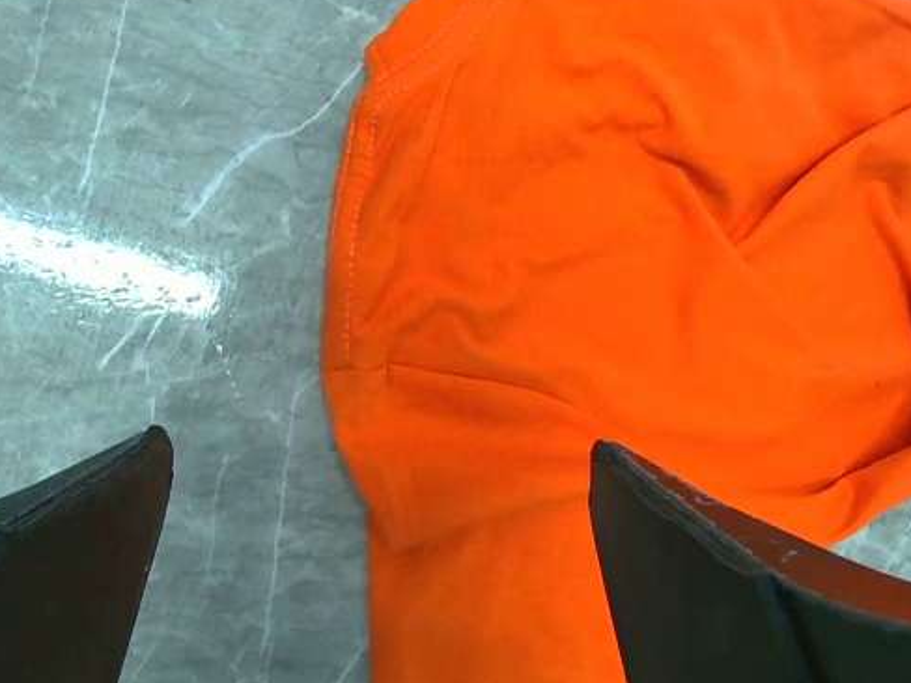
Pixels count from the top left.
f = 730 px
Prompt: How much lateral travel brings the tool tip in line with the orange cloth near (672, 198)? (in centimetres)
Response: 11.5 centimetres right.

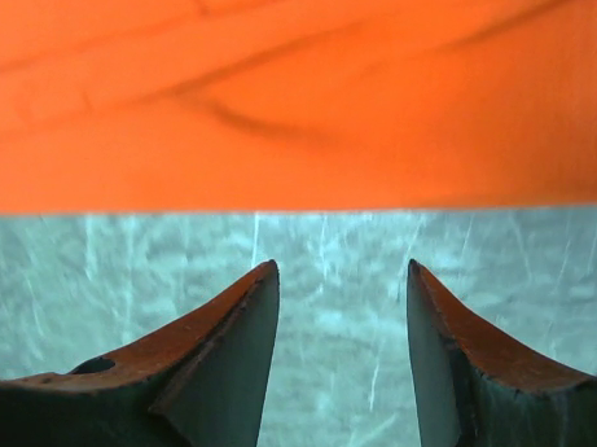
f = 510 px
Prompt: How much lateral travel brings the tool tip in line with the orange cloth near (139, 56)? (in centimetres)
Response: 9.4 centimetres left.

